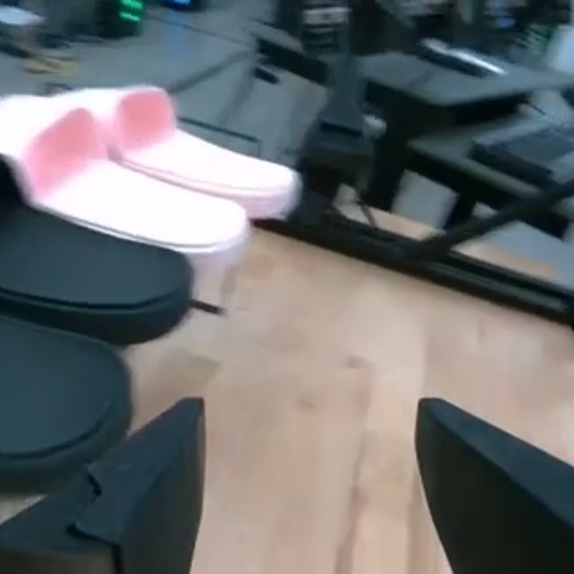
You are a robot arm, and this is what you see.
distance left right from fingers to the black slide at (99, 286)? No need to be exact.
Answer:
left 10 centimetres
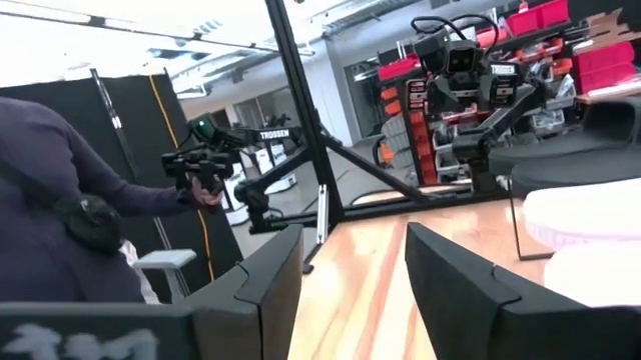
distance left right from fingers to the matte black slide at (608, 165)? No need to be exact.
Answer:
right 23 centimetres
